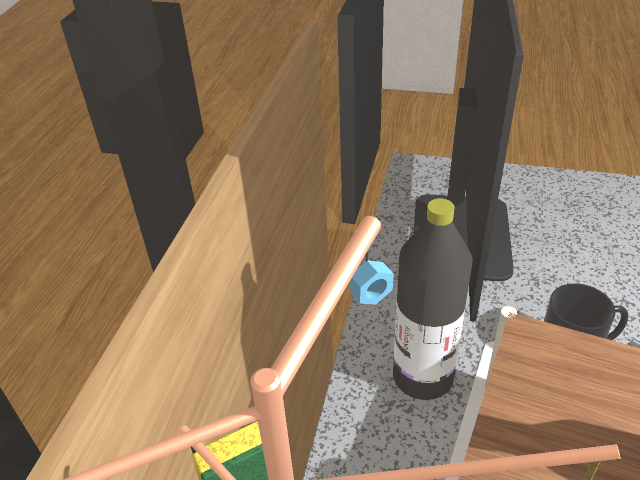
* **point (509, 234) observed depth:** 1141 mm.
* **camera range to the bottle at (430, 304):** 771 mm.
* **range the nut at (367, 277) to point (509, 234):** 791 mm.
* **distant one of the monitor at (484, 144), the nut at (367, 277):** The monitor.
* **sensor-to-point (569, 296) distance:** 912 mm.
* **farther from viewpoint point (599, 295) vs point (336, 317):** Point (336, 317).
